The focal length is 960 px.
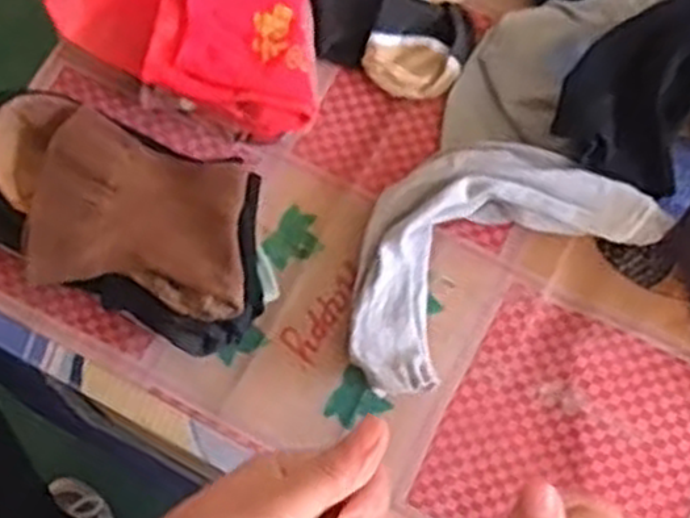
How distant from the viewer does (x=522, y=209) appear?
597 mm

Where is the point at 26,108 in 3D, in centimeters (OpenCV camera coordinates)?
(-18.4, -8.7, 54.8)

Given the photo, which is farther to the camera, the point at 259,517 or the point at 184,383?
the point at 184,383

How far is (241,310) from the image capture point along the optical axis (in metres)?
0.525

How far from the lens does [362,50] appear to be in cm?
63.3

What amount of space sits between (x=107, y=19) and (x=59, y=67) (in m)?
0.052

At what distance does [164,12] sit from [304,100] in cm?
10.6

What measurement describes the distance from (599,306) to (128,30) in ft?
1.112

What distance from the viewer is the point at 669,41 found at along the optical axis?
1.942ft

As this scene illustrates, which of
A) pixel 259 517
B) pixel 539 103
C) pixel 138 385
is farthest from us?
pixel 539 103

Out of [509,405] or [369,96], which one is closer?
[509,405]

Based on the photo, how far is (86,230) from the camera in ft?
1.754

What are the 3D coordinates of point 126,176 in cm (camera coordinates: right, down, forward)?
(-12.5, -4.7, 54.4)

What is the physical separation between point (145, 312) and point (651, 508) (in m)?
0.308

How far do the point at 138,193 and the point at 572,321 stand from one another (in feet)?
0.884

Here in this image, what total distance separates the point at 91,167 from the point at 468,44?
0.845 ft

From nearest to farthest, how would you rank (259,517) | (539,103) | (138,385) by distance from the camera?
(259,517) < (138,385) < (539,103)

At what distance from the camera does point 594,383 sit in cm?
57.8

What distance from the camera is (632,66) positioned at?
597 millimetres

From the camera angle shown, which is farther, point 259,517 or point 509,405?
point 509,405

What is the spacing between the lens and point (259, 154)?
621 millimetres

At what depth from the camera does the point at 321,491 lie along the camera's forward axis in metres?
0.350

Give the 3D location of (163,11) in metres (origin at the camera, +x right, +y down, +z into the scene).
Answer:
(-0.113, -0.154, 0.597)
